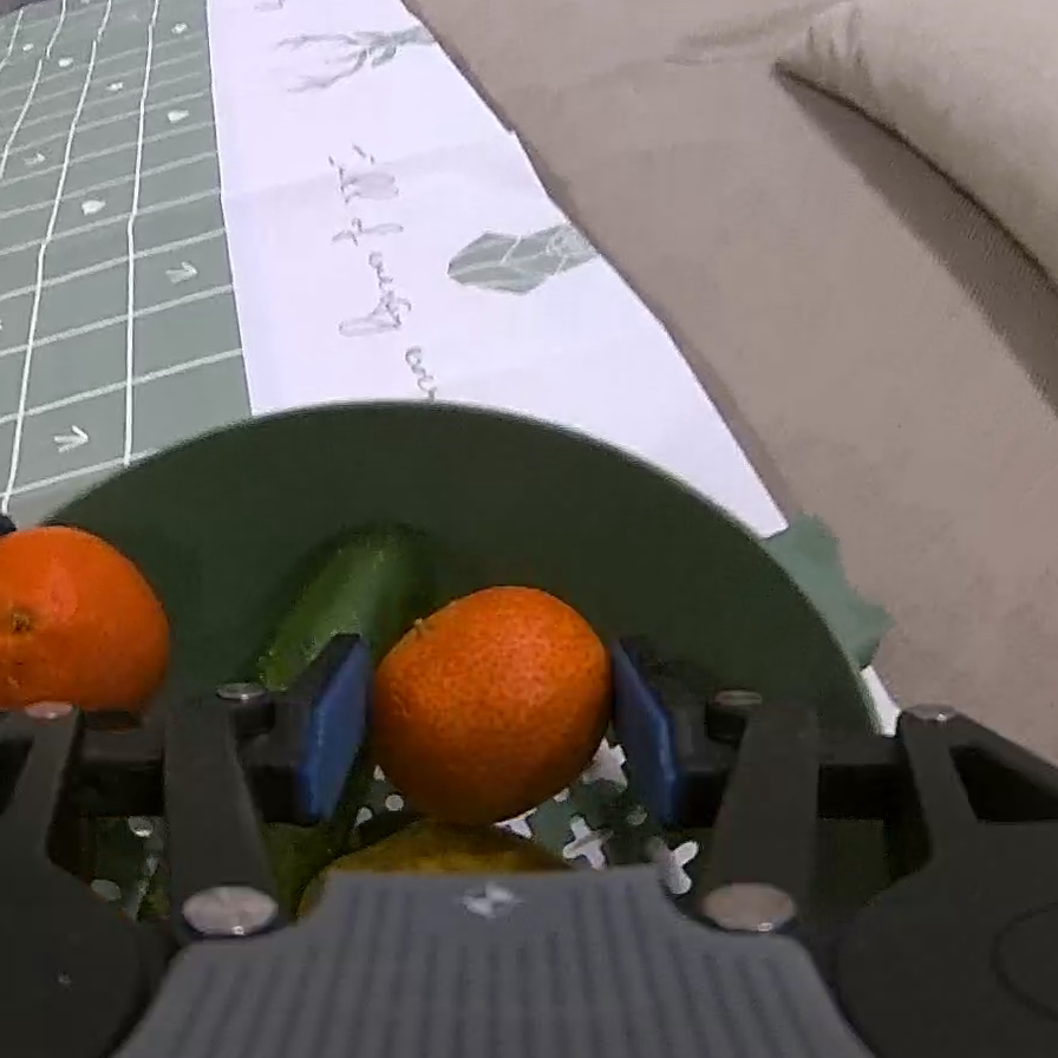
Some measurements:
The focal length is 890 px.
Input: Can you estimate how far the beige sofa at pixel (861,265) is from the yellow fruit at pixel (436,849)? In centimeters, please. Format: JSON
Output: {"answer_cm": 30.7}
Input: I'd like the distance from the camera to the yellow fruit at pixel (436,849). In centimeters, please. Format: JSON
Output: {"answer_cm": 14.6}
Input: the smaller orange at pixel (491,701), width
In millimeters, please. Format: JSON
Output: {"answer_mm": 41}
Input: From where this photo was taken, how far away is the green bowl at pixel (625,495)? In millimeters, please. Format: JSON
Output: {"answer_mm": 186}
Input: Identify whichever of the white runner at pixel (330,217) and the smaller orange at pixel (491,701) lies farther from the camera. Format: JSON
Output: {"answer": "white runner"}
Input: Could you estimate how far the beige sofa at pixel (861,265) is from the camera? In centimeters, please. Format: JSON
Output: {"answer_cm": 35.4}
